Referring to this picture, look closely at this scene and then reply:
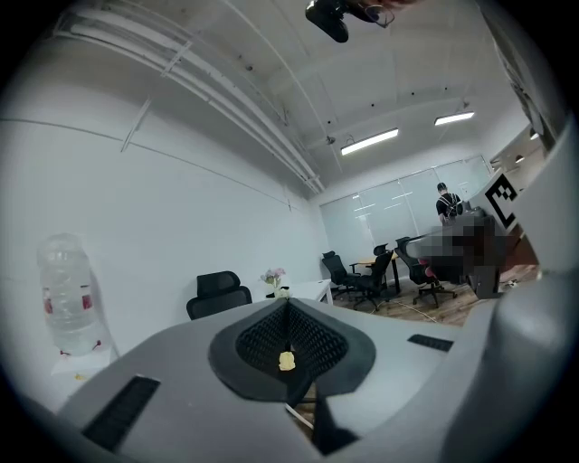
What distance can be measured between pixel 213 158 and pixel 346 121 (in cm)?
290.9

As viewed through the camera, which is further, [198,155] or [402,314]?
[402,314]

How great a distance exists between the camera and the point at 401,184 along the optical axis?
8.708ft

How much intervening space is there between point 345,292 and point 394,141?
4.148 meters

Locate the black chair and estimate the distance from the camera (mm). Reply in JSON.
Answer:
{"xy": [217, 292], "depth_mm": 874}

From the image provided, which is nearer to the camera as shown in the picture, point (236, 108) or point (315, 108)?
point (236, 108)

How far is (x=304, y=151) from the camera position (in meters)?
2.669

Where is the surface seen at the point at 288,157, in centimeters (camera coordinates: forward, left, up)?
(204.8, -3.2, 120.5)

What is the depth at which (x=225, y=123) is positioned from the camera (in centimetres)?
158.5

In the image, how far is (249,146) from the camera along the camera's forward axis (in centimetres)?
197.4

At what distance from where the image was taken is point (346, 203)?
333.5cm

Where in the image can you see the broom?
(298, 417)

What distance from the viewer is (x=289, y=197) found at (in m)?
2.750

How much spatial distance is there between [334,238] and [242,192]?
2672 mm

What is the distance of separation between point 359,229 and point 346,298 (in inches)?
66.24

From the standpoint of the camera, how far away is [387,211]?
282.6 cm

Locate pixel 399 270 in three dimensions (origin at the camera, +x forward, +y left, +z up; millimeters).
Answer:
(2604, -2663, -918)

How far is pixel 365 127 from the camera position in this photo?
2375mm

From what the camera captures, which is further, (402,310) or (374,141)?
(374,141)
